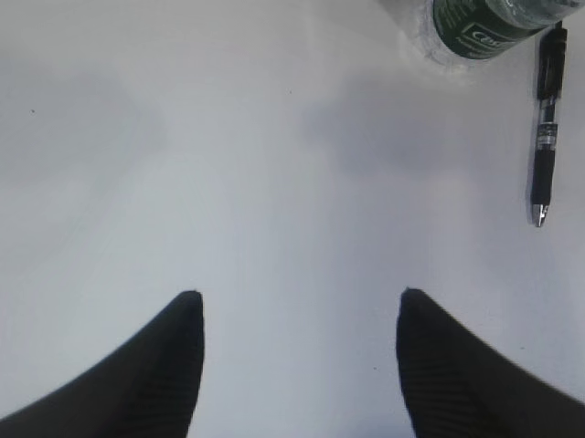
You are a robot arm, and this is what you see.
Looking at the wrist feed, should the fingers be moved up or down to point at the pen? Tell me briefly.
Shift up.

Relative to my fingertips, how far to the side is the pen, in cm? Tell me briefly.
It's 17.7 centimetres to the right.

Before grasping the bottle at x=466, y=29, what lateral and vertical alignment move is needed, in cm? Tell me briefly.
Approximately 9.6 centimetres to the right and 7.3 centimetres up.

Robot self-check: advance 10 centimetres in gripper direction; still short of the pen?
Yes

how far in front of the tool tip is the bottle at x=466, y=29, along the approach
[cm] Tell me briefly.
Looks like 17.9 centimetres.

